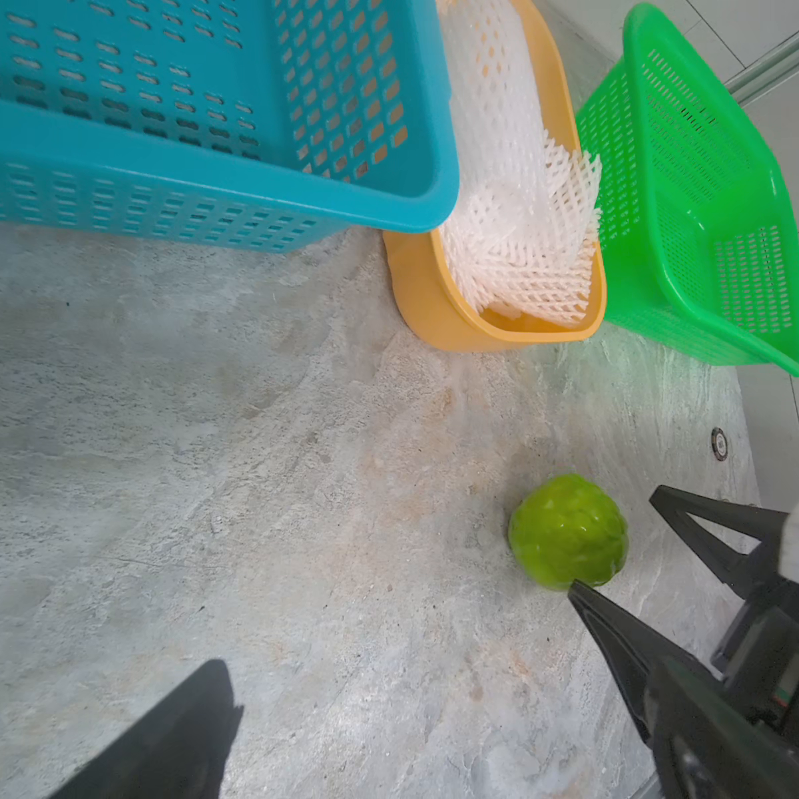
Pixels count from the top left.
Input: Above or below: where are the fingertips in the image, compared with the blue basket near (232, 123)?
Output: below
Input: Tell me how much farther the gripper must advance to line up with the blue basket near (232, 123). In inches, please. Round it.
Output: approx. 9 in
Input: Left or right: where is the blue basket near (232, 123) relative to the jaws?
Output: left
